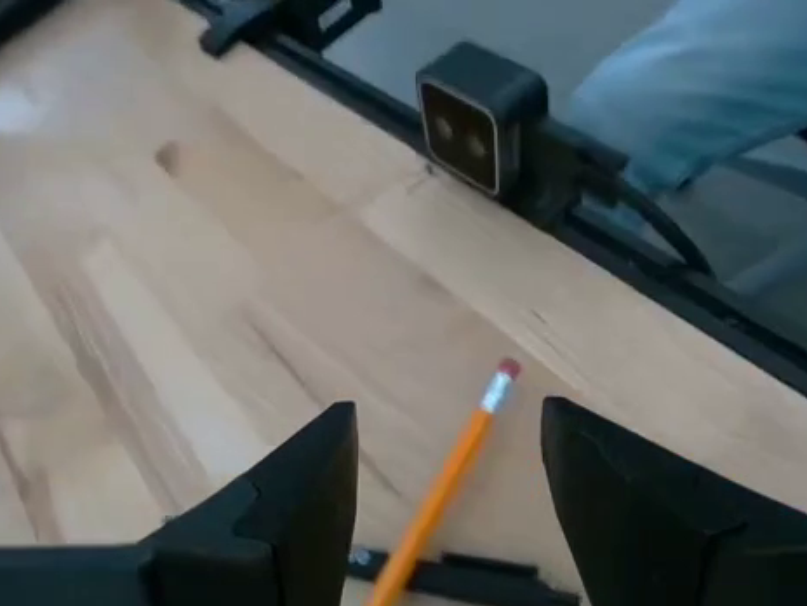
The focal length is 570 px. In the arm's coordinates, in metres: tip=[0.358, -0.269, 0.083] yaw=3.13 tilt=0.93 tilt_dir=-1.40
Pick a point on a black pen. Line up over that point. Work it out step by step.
Black pen: at (466, 570)
Going straight down, the gripper lands at: (489, 516)
Gap right in the image ~ -0.008 m
Gap up in the image ~ -0.016 m
Image right, in the arm's axes = (cos(yaw), sin(yaw)) = (cos(3.13), sin(3.13)) = (-1.000, 0.012)
Image up, in the arm's axes = (-sin(yaw), cos(yaw)) = (-0.012, -1.000)
Move = gap right * image right + gap up * image up = -0.008 * (-1.000, 0.012) + (-0.016) * (-0.012, -1.000) = (0.008, 0.016) m
Target = tip + move = (0.358, -0.269) + (0.008, 0.016) = (0.366, -0.253) m
Distance to move = sqrt(0.008**2 + 0.016**2) = 0.018 m
Lined up before the move (within 0.02 m)? 0.018 < 0.02, so yes
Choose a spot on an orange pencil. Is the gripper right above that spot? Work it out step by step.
Orange pencil: at (439, 488)
Going straight down, the gripper lands at: (489, 516)
Gap right in the image ~ -0.014 m
Gap up in the image ~ 0.008 m
Image right, in the arm's axes = (cos(yaw), sin(yaw)) = (cos(3.13), sin(3.13)) = (-1.000, 0.012)
Image up, in the arm's axes = (-sin(yaw), cos(yaw)) = (-0.012, -1.000)
Move = gap right * image right + gap up * image up = -0.014 * (-1.000, 0.012) + 0.008 * (-0.012, -1.000) = (0.014, -0.008) m
Target = tip + move = (0.358, -0.269) + (0.014, -0.008) = (0.372, -0.277) m
Distance to move = sqrt(0.014**2 + (-0.008)**2) = 0.016 m
Lined up (within 0.02 m)? 0.016 < 0.02, so yes
